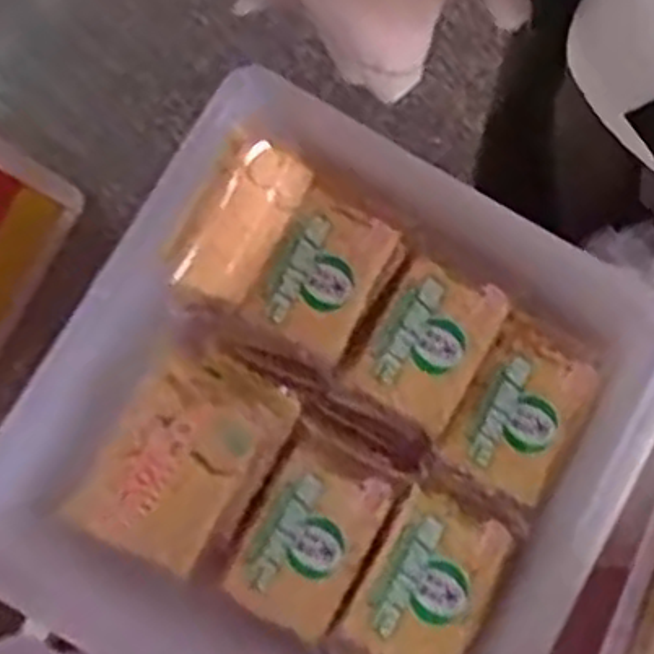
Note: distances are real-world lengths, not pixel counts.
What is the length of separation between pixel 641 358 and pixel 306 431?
21.1 centimetres

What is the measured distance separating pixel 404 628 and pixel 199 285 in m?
0.23

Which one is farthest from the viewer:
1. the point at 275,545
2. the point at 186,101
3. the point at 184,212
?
the point at 186,101

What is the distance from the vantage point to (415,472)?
2.013 ft

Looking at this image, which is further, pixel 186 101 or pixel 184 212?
pixel 186 101

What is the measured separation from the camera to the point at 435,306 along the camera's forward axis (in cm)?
59.9

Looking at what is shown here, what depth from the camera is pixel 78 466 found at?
60.1cm

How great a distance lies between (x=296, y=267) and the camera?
1.960 ft

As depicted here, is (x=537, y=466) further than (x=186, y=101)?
No

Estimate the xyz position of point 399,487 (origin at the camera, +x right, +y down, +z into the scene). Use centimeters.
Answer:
(4.5, 9.4, 59.8)

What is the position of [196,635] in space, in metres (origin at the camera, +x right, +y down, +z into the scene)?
(-0.073, 0.177, 0.617)

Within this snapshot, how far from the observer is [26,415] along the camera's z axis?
557 millimetres

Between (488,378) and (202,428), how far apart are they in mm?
174

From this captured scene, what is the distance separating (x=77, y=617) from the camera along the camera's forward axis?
598 millimetres

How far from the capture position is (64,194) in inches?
59.99

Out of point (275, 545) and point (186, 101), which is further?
point (186, 101)

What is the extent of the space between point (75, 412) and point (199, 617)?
0.479ft

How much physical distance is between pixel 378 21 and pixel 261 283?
188mm

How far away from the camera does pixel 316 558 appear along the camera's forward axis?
1.965 feet

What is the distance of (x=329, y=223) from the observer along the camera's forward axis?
589 mm

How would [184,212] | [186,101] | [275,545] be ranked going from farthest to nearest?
[186,101], [275,545], [184,212]

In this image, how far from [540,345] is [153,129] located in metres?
1.22

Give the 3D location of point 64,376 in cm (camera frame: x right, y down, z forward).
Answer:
(-14.0, 2.4, 56.1)
